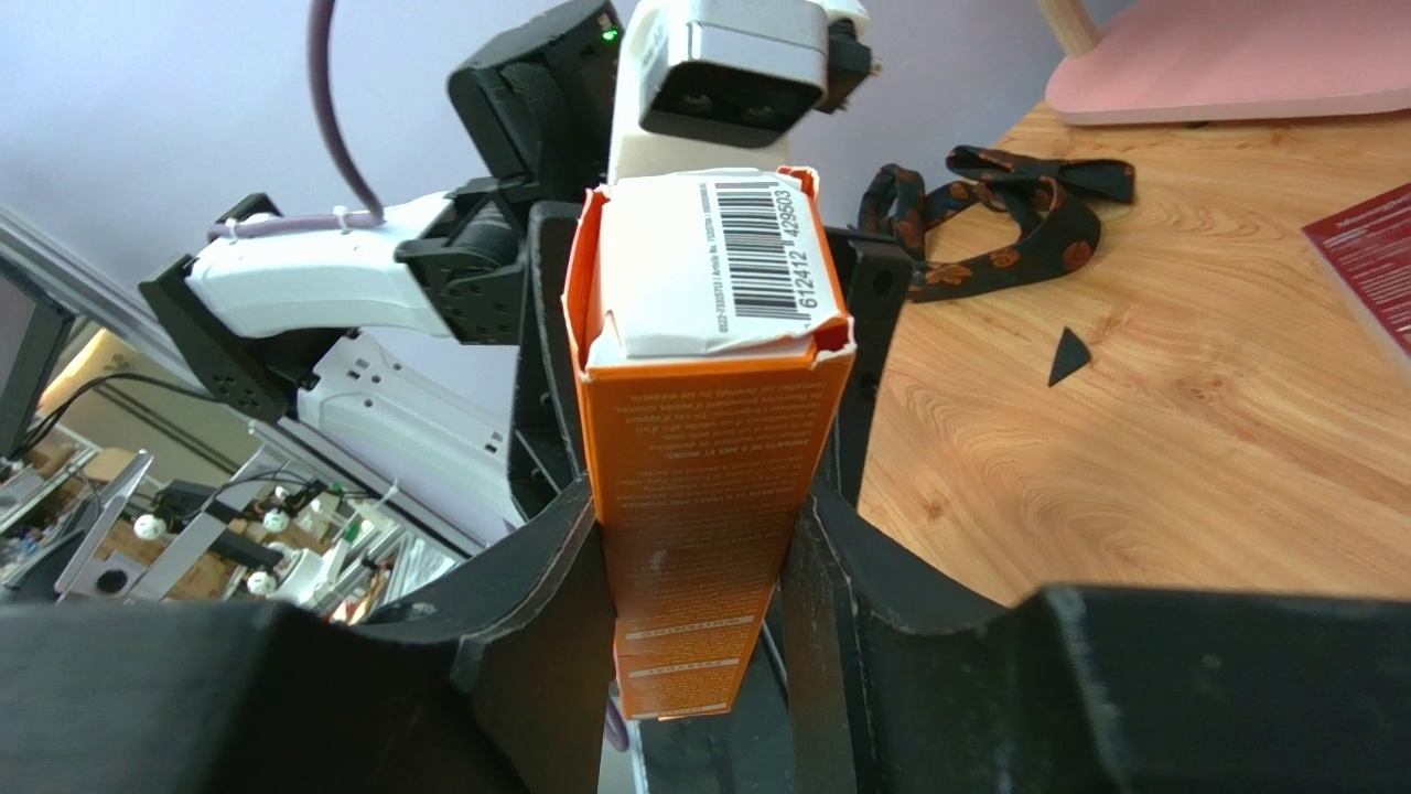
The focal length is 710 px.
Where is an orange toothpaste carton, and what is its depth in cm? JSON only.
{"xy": [712, 345], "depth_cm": 8.7}
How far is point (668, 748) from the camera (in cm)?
50.1
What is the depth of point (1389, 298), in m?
0.320
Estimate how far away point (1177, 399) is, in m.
0.407
